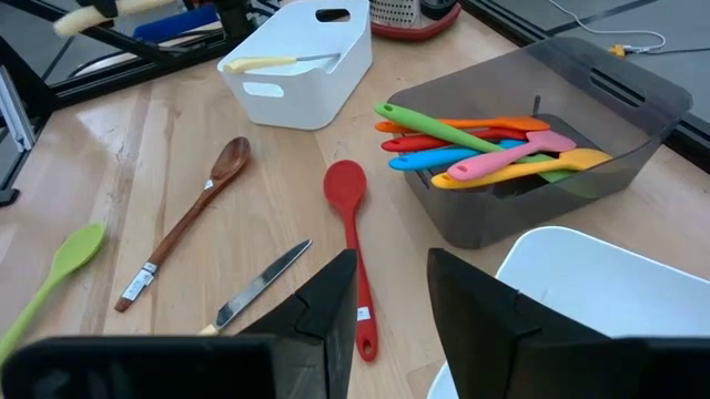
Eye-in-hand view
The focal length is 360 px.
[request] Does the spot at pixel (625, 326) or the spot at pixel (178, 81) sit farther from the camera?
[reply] the spot at pixel (178, 81)
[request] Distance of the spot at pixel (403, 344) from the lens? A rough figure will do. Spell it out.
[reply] twenty-six centimetres
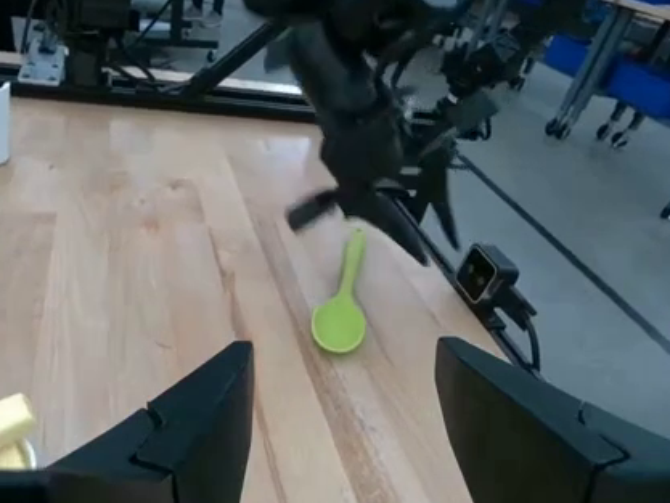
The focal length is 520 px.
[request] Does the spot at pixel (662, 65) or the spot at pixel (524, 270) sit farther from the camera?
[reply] the spot at pixel (662, 65)
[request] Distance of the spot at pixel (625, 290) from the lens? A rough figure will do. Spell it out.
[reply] two hundred forty-four centimetres
